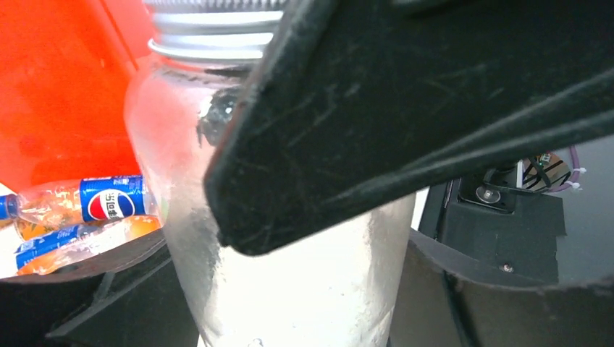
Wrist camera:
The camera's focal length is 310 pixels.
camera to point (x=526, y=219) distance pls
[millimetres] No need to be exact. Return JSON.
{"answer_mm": 396}

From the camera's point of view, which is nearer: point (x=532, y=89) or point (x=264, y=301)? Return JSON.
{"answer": "point (x=532, y=89)"}

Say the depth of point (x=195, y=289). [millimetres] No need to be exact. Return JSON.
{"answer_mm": 85}

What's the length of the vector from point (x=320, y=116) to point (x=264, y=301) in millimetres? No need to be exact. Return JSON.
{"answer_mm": 55}

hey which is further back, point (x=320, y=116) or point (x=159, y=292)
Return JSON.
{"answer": "point (x=159, y=292)"}

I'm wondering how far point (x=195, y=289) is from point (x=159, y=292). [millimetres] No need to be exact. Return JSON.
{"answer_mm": 13}

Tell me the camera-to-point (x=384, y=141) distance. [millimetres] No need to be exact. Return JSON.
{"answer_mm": 42}

